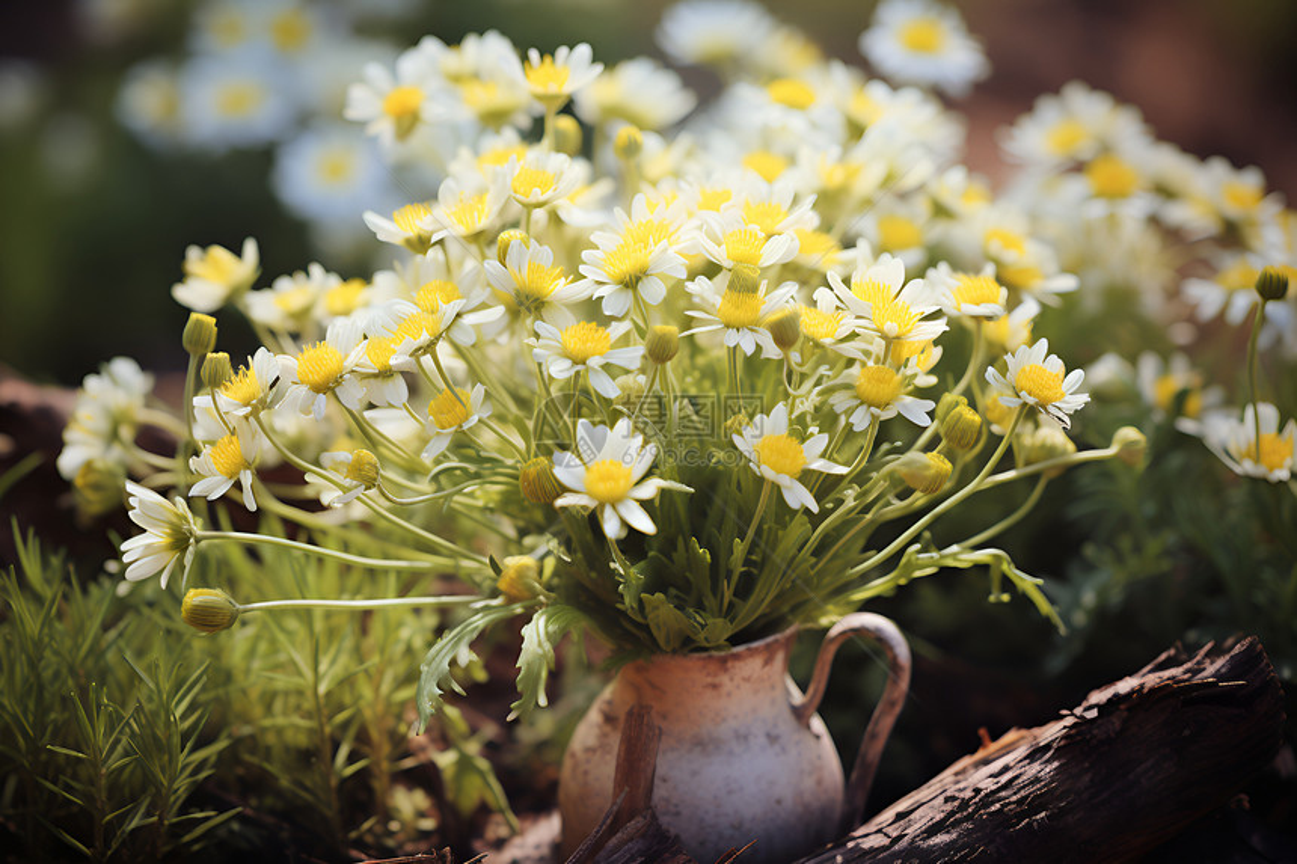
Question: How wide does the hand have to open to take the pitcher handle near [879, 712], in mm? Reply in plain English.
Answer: To grasp the pitcher handle near [879, 712], the gripper must open about 32 millimetres.

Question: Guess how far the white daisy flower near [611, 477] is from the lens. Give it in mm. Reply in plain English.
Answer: Relative to the camera, the white daisy flower near [611, 477] sits at a depth of 310 millimetres.

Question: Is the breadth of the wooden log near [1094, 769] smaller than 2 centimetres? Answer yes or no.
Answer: No

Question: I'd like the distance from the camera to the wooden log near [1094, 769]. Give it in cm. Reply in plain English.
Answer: The wooden log near [1094, 769] is at a depth of 36 centimetres.

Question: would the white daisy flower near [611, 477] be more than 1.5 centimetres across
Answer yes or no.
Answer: Yes

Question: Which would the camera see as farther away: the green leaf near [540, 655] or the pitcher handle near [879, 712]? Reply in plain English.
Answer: From the camera's viewpoint, the farther of the green leaf near [540, 655] and the pitcher handle near [879, 712] is the pitcher handle.

